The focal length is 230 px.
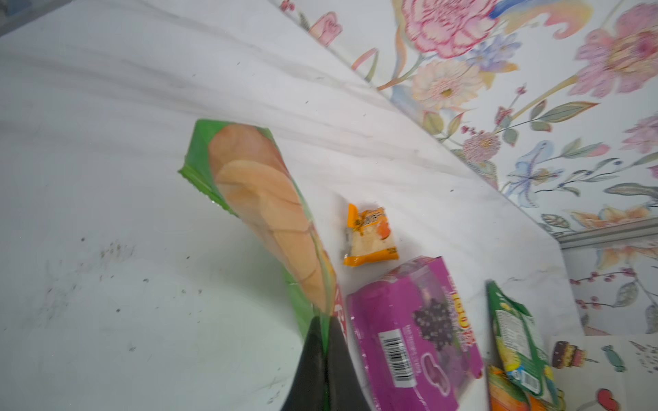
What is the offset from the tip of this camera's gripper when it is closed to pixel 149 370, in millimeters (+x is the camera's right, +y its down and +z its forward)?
(-140, 77, 90)

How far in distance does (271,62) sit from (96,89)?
222 mm

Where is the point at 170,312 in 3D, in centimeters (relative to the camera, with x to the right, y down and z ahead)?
(-13.6, 9.3, 20.3)

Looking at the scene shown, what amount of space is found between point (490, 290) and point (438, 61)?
0.427m

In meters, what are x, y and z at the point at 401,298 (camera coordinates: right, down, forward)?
(0.081, 0.099, 0.247)

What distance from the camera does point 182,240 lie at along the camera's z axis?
0.741ft

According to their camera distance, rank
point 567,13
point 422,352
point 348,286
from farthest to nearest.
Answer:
1. point 567,13
2. point 348,286
3. point 422,352

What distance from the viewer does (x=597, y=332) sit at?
0.609 metres

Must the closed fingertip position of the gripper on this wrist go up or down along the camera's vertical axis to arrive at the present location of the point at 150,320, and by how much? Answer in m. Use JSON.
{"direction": "down", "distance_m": 0.045}

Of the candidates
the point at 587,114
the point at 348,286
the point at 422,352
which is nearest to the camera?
the point at 422,352

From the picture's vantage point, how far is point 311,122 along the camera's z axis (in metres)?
0.364

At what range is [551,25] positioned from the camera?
38.3 centimetres

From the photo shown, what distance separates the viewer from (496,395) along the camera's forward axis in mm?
339

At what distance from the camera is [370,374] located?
24.6cm

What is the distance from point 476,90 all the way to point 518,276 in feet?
1.286

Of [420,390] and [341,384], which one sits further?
[420,390]

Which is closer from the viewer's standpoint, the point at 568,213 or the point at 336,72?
the point at 336,72

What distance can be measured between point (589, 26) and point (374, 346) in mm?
567

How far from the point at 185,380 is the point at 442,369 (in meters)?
0.250

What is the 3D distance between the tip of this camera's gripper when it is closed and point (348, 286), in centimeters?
21.2

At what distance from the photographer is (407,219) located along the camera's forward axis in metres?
0.398

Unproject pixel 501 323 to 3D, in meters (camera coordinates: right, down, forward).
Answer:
(0.298, 0.195, 0.390)

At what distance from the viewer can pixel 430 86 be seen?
19.75 inches

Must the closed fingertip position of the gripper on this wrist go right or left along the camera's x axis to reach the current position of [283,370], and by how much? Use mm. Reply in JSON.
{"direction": "left", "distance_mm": 41}

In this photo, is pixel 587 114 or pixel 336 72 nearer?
pixel 336 72

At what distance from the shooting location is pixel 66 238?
18.7cm

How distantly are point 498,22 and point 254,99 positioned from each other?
17.01 inches
